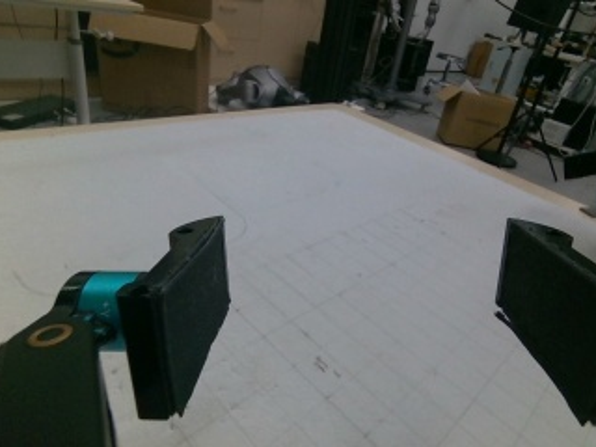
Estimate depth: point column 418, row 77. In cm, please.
around 387.4 centimetres
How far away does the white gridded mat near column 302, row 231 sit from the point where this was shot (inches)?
around 12.2 inches
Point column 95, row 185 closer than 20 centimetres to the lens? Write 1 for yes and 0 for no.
0
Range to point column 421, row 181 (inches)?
around 17.5 inches
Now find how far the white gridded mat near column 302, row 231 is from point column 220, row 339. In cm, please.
around 12.3 centimetres
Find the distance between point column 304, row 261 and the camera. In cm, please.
around 27.7 centimetres
